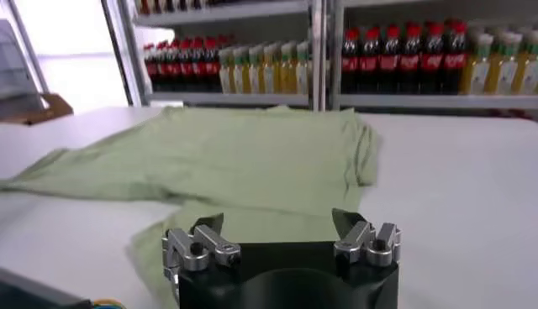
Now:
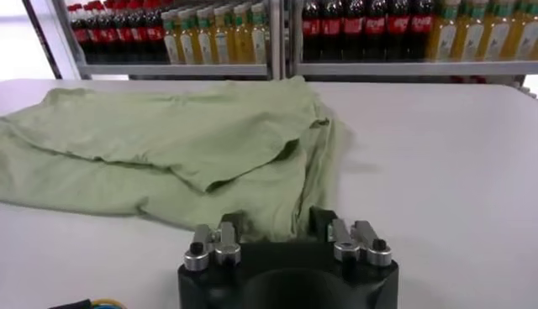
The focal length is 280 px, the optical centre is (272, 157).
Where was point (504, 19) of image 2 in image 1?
out of view
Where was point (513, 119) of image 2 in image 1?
out of view
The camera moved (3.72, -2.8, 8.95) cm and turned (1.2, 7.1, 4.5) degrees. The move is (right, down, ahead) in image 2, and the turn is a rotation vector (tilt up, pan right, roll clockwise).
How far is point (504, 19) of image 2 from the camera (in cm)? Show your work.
Same point in image 1: out of view, so can't triangulate
Depth by eye ≈ 83.0 cm
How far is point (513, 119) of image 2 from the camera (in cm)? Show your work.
Same point in image 1: out of view, so can't triangulate
Depth by eye ≈ 39.2 cm
